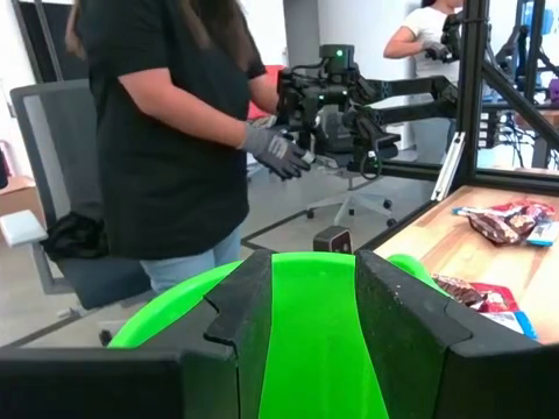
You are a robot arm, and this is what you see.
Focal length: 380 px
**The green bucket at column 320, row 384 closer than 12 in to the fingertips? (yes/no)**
yes

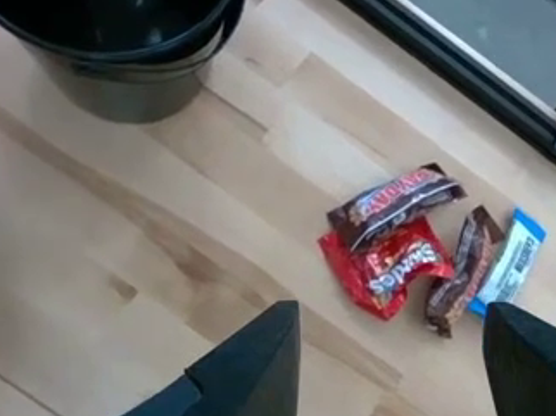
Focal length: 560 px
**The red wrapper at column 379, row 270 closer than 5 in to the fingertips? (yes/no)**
no

